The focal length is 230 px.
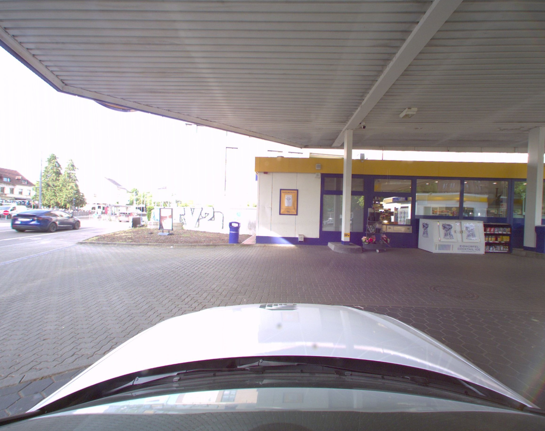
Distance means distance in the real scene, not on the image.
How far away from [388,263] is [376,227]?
2.63 meters

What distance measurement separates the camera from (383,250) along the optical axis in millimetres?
8401

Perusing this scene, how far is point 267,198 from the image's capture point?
9.41 metres

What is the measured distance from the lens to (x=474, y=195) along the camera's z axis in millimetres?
13884

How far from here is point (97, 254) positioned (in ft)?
28.4

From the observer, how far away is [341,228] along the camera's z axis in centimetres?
931

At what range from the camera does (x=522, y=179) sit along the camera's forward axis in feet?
29.3

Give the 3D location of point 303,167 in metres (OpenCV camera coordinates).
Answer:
(1.26, -1.95, 9.25)

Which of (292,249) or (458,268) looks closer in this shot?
(458,268)

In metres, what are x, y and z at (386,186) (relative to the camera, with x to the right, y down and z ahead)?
(6.05, -1.54, 11.96)

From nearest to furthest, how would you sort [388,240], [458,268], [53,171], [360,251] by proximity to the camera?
[458,268] → [360,251] → [388,240] → [53,171]

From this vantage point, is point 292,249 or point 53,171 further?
point 53,171

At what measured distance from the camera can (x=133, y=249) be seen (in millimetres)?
9383

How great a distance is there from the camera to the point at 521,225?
29.0 ft

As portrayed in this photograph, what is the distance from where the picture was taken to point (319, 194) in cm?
933

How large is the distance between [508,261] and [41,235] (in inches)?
942

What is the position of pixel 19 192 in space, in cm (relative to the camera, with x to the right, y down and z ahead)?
(-7534, -682, 6869)

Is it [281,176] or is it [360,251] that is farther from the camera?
[281,176]

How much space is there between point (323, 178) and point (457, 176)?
17.5 feet

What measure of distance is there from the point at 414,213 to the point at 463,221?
1.57 metres

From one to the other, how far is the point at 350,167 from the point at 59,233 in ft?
67.2

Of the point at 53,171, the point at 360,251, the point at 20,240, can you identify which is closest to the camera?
the point at 360,251

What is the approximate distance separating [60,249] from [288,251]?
9810mm
